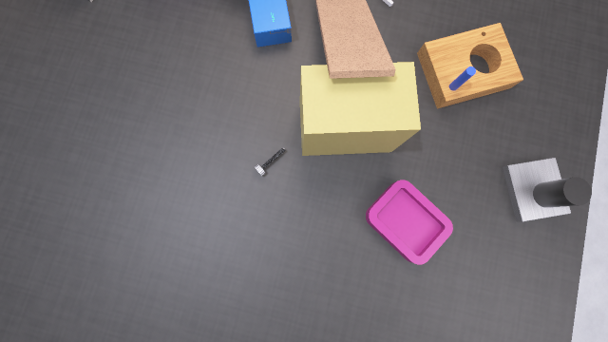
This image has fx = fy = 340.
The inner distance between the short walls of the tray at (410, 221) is 66 millimeters.
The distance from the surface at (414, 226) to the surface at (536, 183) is 153 millimeters.
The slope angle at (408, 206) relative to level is 0 degrees.
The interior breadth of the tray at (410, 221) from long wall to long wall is 47 millimeters.
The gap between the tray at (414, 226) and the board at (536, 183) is 84 millimeters.
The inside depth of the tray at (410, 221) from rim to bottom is 10 millimeters.
